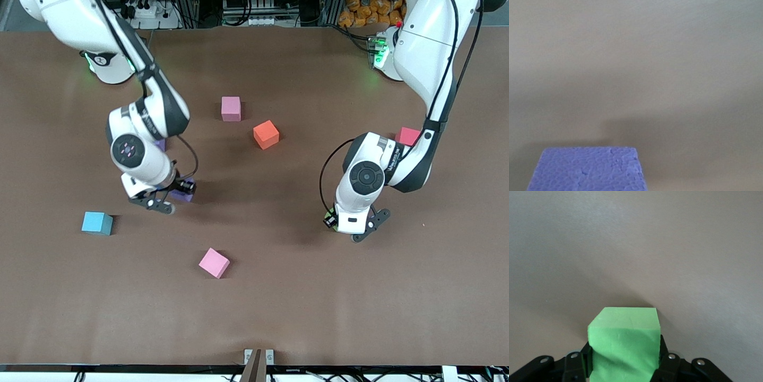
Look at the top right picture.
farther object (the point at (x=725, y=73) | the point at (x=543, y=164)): point at (x=725, y=73)
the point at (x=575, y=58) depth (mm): 217
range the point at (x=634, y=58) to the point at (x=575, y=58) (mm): 47
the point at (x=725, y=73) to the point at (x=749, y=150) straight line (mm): 72
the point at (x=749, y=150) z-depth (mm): 244
